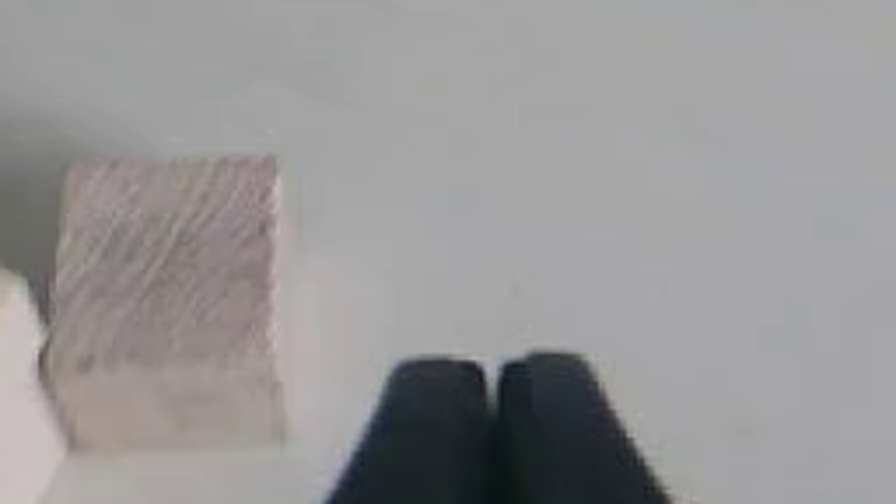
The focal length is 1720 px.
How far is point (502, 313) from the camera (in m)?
0.435
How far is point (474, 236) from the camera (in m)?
0.448
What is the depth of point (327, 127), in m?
0.467
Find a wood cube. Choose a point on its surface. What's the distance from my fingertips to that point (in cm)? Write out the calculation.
Where the fingertips would meet: pixel (491, 487), depth ≈ 12.0 cm
Wood cube: pixel (169, 246), depth ≈ 39.1 cm
Ahead = object depth - fingertip depth = 39.1 - 12.0 = 27.1 cm
Right of the fingertips ≈ -6.9 cm
Down from the fingertips ≈ 2.2 cm
Total distance = sqrt(ahead^2 + right^2 + down^2) = sqrt(27.1^2 + (-6.9)^2 + 2.2^2) = 28.1 cm
